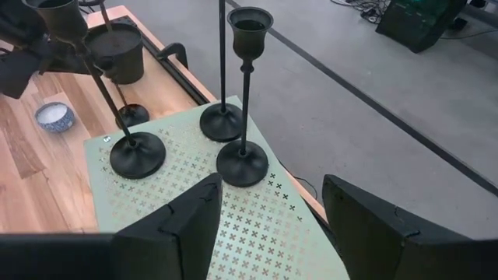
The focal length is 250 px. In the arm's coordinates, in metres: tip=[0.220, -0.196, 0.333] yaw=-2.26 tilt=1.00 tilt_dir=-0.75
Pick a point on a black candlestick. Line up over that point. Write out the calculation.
Black candlestick: at (243, 159)
Spot straight below the gripper: (241, 269)
Error right in the picture ≈ -0.002 m
Error up in the picture ≈ 0.124 m
Picture right, in the arm's axes = (cos(yaw), sin(yaw)) = (cos(-2.26), sin(-2.26)) = (-0.636, -0.772)
Picture up, in the arm's axes = (-sin(yaw), cos(yaw)) = (0.772, -0.636)
Move = error right × picture right + error up × picture up = -0.002 × (-0.636, -0.772) + 0.124 × (0.772, -0.636) = (0.097, -0.077) m
New position = tip + move = (0.220, -0.196) + (0.097, -0.077) = (0.317, -0.273) m
Distance to move = √(0.097² + (-0.077)²) = 0.124 m
Already lined up (within 0.02 m)? 0.124 ≥ 0.02, so no
